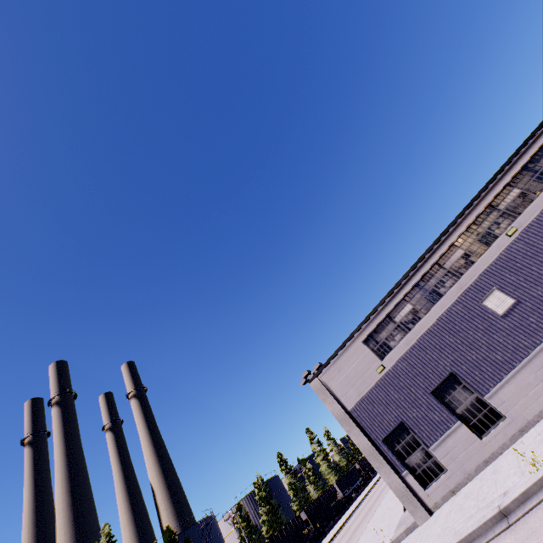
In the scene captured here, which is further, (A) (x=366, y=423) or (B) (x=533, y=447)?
(A) (x=366, y=423)

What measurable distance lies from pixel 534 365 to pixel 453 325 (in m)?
3.19

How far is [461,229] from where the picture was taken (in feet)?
47.8

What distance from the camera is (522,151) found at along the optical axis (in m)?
14.0

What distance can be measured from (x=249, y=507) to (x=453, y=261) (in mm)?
69235

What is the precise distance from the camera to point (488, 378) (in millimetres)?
12359

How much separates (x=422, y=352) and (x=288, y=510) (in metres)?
67.6

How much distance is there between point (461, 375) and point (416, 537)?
23.3 ft

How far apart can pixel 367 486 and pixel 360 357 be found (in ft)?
187

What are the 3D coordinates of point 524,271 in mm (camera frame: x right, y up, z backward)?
(11806, 20, -12656)

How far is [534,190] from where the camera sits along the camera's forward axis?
43.9ft

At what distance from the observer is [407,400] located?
13.9 m

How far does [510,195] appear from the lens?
1388cm

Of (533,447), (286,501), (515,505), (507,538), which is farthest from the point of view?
(286,501)

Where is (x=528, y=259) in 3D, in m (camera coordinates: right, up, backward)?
(12.01, 0.58, -12.70)

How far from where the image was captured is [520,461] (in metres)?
9.57

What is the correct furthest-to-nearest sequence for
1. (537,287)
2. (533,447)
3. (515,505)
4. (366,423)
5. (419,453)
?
(366,423) > (419,453) > (537,287) > (533,447) > (515,505)

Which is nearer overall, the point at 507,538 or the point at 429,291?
the point at 507,538

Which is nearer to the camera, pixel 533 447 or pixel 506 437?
pixel 533 447

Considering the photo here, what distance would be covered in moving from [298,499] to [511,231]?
67.5 meters

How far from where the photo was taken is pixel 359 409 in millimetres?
15008

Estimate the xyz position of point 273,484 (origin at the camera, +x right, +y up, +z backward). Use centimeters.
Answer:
(50, -4998, -6359)

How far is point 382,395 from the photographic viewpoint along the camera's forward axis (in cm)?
1455
